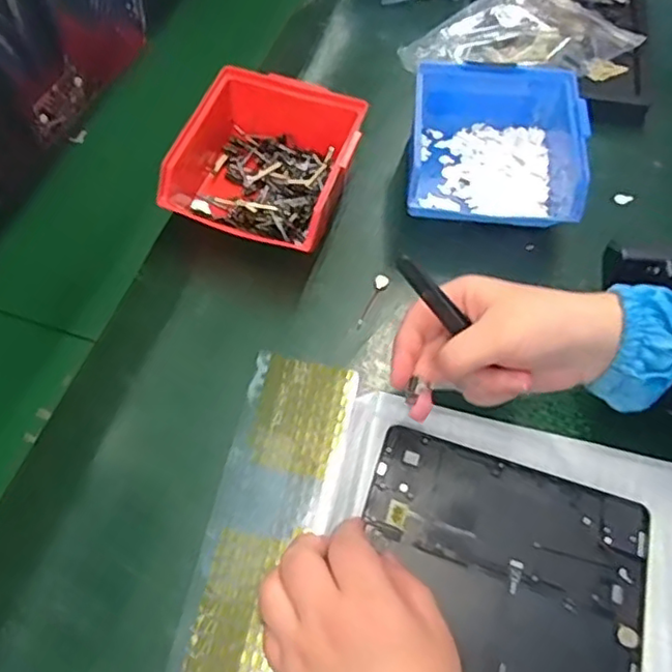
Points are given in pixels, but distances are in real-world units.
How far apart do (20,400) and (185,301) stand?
0.23m

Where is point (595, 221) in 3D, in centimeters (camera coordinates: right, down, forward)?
(19.7, -8.9, 51.4)

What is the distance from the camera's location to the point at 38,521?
0.36m

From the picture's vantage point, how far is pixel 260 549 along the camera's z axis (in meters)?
0.37

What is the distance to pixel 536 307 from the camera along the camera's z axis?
1.198 feet

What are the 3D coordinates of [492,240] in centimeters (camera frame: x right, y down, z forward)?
(11.8, -7.4, 50.5)

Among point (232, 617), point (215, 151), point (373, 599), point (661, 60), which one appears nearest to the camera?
point (373, 599)

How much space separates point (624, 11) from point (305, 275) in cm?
42.4

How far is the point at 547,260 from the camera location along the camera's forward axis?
49.9cm

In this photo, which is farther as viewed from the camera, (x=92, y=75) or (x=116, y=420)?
(x=116, y=420)

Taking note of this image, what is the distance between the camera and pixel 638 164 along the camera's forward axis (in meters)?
0.54

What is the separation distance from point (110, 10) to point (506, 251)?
32.5 cm

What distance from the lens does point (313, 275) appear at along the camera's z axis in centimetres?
47.9

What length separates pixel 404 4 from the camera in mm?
667

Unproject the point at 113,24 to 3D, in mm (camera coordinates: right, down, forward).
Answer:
(-124, -173, 337)

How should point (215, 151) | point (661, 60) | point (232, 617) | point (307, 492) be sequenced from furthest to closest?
point (661, 60) > point (215, 151) > point (307, 492) > point (232, 617)

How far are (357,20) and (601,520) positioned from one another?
0.53 meters

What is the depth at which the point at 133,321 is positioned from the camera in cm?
45.0

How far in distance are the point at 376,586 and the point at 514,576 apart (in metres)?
0.10

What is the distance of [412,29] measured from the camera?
66.4 centimetres

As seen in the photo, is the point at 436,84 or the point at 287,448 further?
the point at 436,84

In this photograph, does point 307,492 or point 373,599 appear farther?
point 307,492

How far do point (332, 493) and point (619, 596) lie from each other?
6.48 inches
